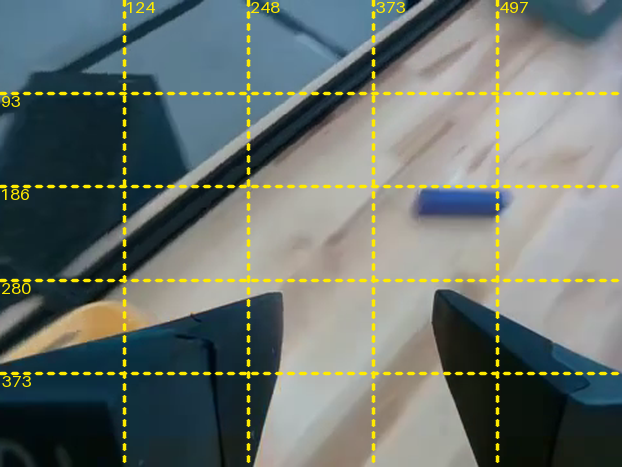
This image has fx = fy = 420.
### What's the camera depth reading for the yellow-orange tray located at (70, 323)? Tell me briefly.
Close to 26.5 cm.

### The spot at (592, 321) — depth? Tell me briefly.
It's about 33.1 cm away.

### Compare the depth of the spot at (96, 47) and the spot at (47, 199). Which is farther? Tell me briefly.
The spot at (96, 47) is the more distant one.

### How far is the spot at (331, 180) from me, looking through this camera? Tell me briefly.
39.3 cm or so.

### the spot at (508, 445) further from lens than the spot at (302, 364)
No.

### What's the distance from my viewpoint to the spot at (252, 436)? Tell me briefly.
Approximately 7.7 cm.

